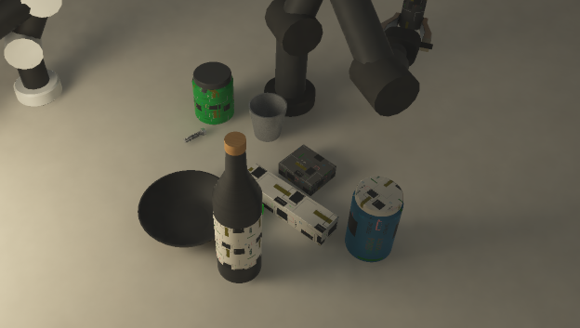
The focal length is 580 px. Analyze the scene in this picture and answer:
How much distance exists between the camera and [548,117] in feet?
4.276

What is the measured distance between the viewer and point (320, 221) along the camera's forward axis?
1.030 m

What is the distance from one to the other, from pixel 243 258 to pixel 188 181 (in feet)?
0.769

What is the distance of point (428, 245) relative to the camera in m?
1.054

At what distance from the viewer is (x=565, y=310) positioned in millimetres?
979

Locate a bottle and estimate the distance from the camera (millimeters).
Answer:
(414, 6), 1243 millimeters

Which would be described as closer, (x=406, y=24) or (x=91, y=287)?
(x=91, y=287)

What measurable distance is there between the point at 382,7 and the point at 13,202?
1051mm

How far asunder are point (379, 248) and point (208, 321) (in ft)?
0.999

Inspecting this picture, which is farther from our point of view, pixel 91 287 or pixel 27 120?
pixel 27 120

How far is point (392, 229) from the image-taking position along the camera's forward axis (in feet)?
3.158

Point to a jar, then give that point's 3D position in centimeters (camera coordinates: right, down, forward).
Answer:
(213,93), at (-15.6, -14.3, 117.5)

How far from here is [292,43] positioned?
3.718 ft

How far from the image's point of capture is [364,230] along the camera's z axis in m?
0.961

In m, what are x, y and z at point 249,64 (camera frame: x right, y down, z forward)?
(-0.097, -0.239, 1.395)

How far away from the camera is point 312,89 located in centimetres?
128.4

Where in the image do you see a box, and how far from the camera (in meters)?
[295,206], 1.051 meters

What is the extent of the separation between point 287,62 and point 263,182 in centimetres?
26.7

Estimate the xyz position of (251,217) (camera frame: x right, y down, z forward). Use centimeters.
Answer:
(-5.7, 8.0, 86.5)
